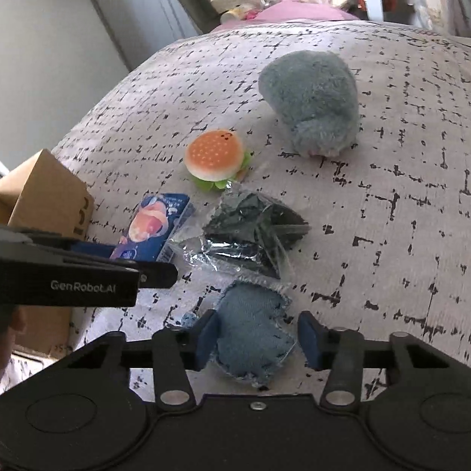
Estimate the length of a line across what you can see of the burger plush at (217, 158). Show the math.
Real span ≈ 4.8 cm
Edges: (190, 173), (243, 145)
Span in pixels = sqrt((243 - 190)^2 + (173 - 145)^2) = 60 px
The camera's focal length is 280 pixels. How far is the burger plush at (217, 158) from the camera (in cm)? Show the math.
Depth = focal length * real span / span in pixels = 280 * 4.8 / 60 = 22.4 cm
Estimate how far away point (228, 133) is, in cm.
21.9
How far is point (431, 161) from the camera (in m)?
0.191
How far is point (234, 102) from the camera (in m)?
0.309
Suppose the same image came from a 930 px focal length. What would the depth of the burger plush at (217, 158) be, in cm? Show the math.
Depth = focal length * real span / span in pixels = 930 * 4.8 / 60 = 74.4 cm
